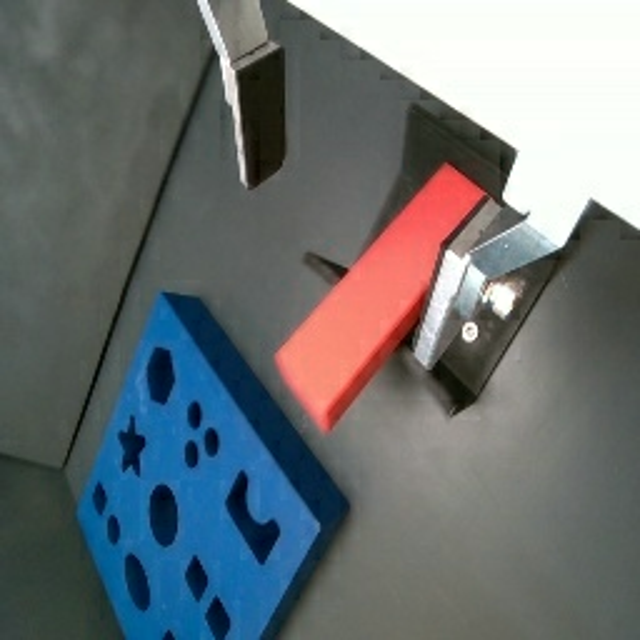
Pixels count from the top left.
How far is the spot at pixel (103,116) from me, looking through this camera? (in millimeters)
417
How far is the spot at pixel (133,346) from me, looking through this camera? (in millimeters)
478
How far is the spot at pixel (423,381) from me, looking through this camera? (in millimeters)
230
